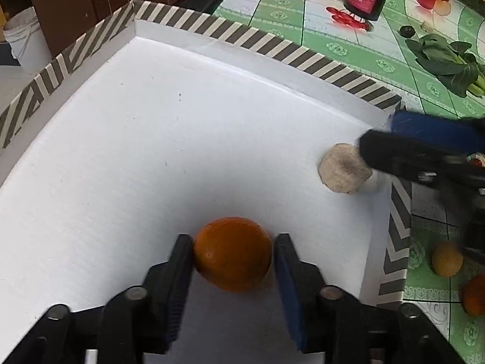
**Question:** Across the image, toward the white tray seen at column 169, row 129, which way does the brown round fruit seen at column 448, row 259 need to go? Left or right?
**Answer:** Left

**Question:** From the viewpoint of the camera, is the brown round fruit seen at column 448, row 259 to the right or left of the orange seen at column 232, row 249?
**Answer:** Right

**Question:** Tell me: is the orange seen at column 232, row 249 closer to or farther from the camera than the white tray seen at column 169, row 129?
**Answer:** Closer

